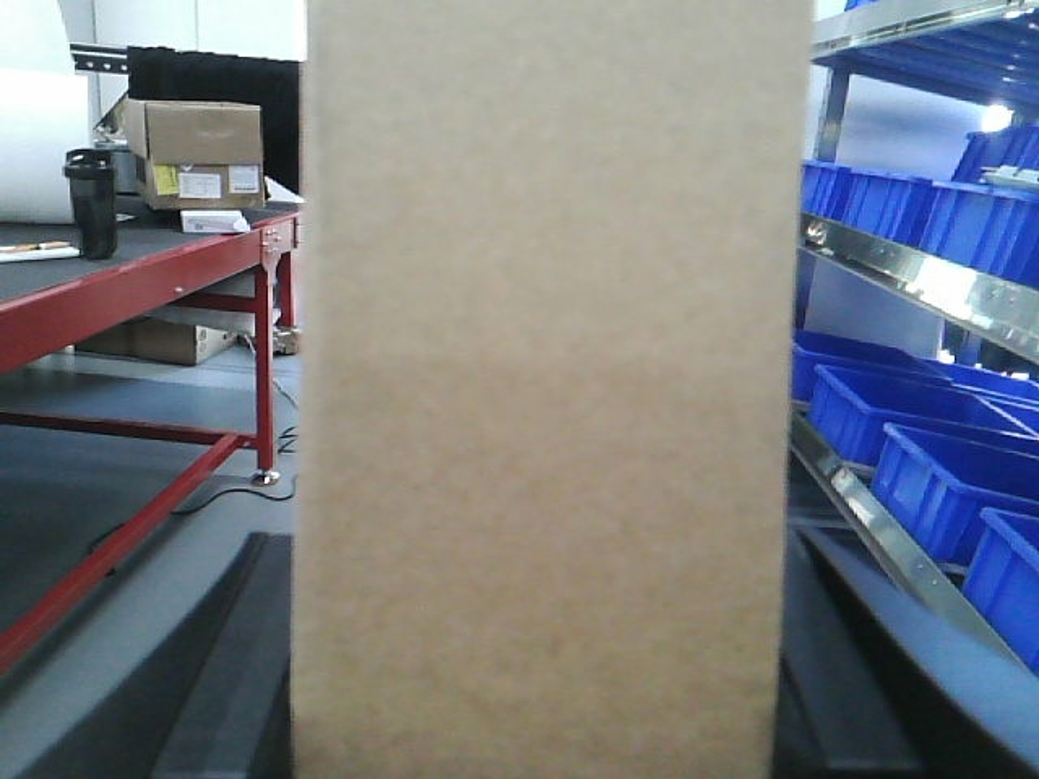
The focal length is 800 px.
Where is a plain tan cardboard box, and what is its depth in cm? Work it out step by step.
Position in the image: (552, 374)
Endpoints: (303, 384), (787, 393)
Apparent span = sqrt((787 - 303)**2 + (393 - 384)**2) = 484 px
True span ~ 4.8 cm
Depth = focal length * true span / apparent span = 800 * 4.8 / 484 = 7.9 cm
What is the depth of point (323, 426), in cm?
7.8
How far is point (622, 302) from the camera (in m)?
0.079
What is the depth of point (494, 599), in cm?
8.1
